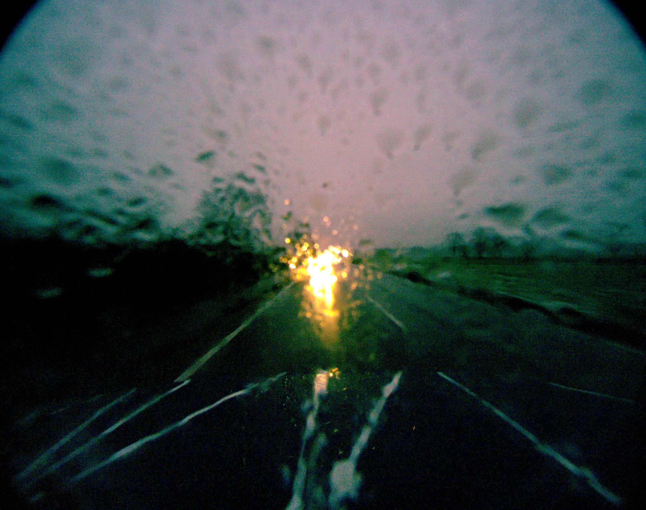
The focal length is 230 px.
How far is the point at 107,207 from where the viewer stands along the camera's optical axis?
788 centimetres

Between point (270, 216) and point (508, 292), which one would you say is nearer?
point (508, 292)

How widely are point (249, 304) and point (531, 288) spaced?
20038 mm

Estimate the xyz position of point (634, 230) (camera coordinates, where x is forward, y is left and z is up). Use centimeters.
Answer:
(142, -194, 17)

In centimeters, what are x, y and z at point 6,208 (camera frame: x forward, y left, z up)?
(2181, 3060, 474)

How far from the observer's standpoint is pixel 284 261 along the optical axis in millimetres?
36239

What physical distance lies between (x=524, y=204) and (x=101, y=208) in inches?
437

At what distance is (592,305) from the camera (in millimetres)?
11131

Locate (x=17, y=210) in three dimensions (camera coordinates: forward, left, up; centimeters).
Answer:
(2095, 2833, 435)

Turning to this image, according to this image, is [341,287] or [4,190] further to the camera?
[4,190]

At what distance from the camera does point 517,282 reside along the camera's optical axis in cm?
2003

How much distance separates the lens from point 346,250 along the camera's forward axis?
8.33ft

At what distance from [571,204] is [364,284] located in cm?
1085

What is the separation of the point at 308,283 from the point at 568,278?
26.8 metres

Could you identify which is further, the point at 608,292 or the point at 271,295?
the point at 608,292

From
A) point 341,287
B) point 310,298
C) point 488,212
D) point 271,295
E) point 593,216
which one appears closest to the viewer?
point 593,216

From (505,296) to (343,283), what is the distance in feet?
31.4

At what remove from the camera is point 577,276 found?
24313 millimetres

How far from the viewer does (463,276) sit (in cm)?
2594

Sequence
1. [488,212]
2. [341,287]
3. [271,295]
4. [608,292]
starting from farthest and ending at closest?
[608,292], [341,287], [271,295], [488,212]

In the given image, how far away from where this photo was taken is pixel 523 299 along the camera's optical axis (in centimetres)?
1246

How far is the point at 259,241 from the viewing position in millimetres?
24435

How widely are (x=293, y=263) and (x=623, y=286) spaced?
137 ft
